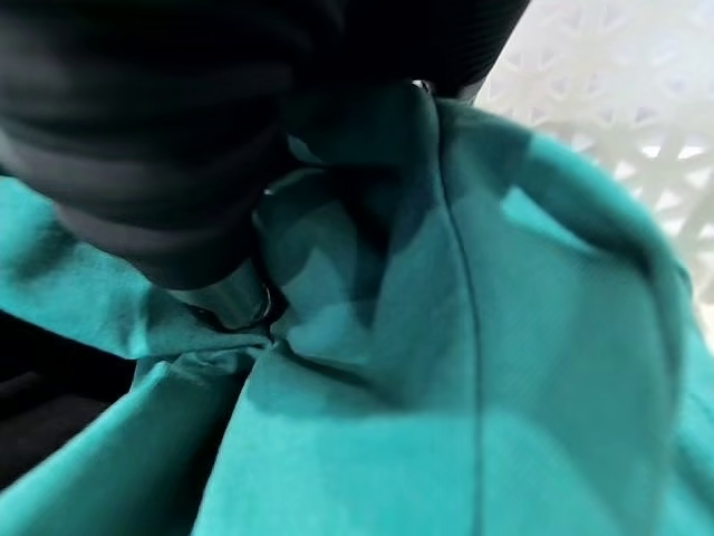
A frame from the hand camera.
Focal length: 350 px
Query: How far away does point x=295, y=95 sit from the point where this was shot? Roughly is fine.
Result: 77 mm
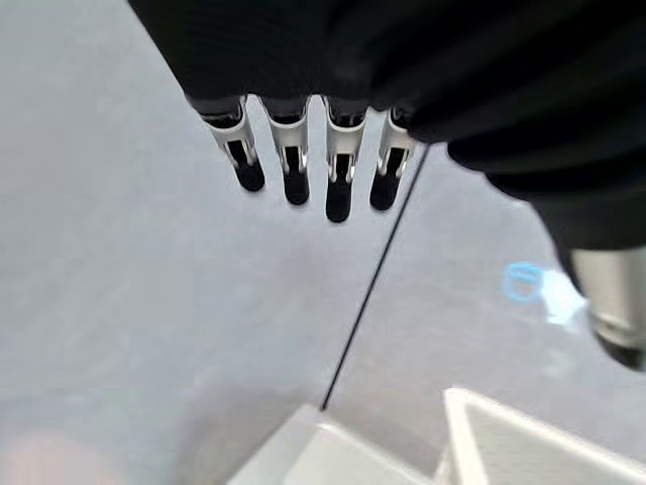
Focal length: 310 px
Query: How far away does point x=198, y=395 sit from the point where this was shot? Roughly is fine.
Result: 518 mm
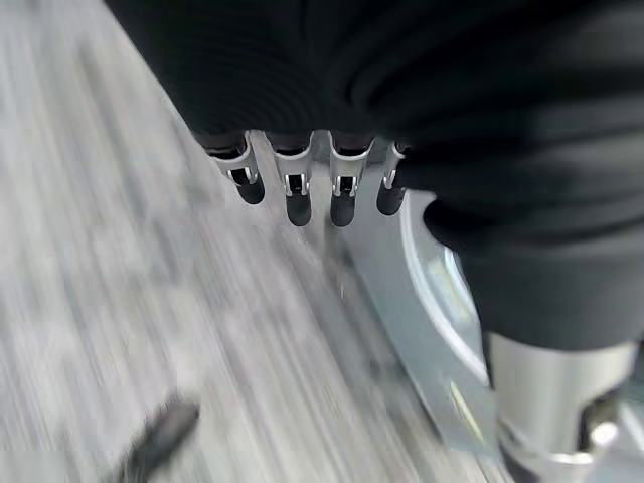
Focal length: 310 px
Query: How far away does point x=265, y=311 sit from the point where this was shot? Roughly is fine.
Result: 635 mm
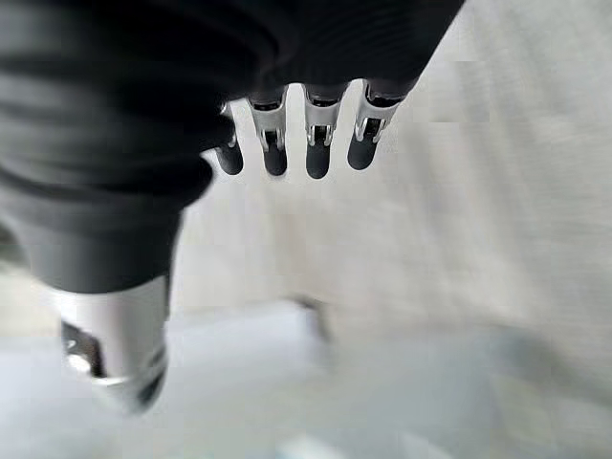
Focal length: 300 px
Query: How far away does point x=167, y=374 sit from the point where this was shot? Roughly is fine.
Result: 442 mm
